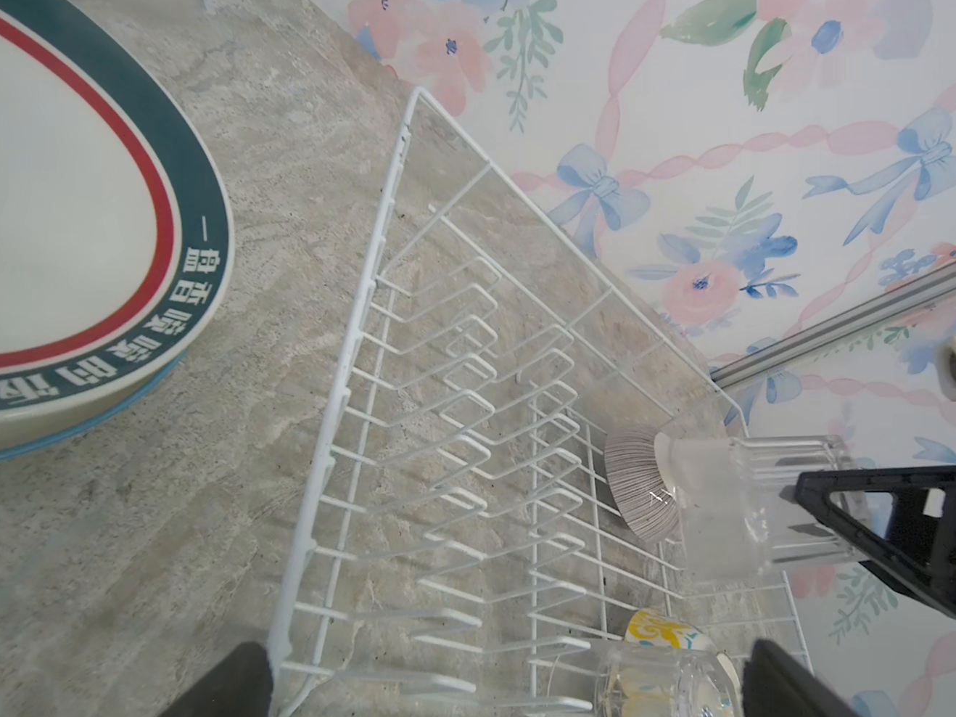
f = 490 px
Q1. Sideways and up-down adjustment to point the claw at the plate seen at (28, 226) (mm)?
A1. left: 187 millimetres, up: 55 millimetres

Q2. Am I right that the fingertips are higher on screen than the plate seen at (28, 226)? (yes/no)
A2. no

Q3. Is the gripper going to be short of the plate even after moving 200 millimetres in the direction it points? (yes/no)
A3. no

